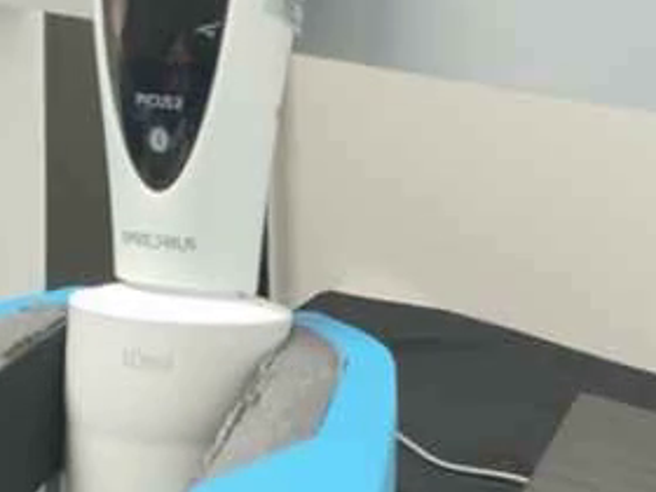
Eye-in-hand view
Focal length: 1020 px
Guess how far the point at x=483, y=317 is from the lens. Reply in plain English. Seen from the camera, the point at x=483, y=317 lies at a depth of 111.8 centimetres.
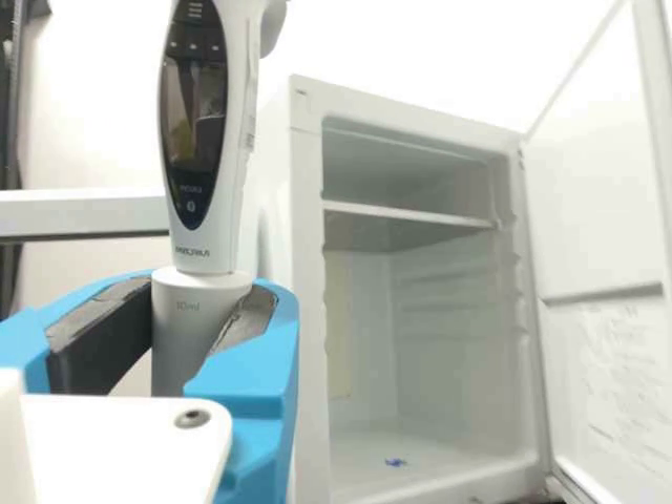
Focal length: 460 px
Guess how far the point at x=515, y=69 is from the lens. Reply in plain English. Seen from the camera, the point at x=515, y=69 lies at a depth of 66.9 centimetres.
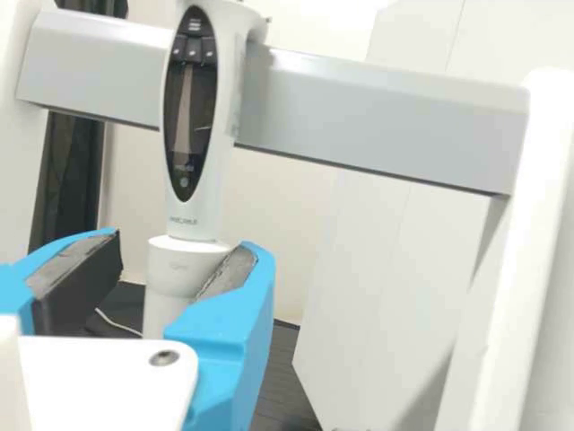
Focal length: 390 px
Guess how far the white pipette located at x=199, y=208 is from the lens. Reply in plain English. Seen from the camera, the white pipette located at x=199, y=208 lies at a depth of 16.7 centimetres.
